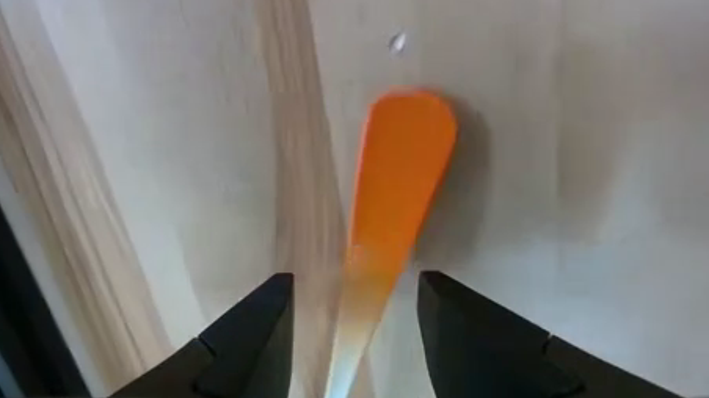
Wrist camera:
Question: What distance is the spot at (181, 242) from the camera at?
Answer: Roughly 11.3 cm

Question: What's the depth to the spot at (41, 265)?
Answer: Roughly 12.4 cm

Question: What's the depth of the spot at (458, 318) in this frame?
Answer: Roughly 8.5 cm

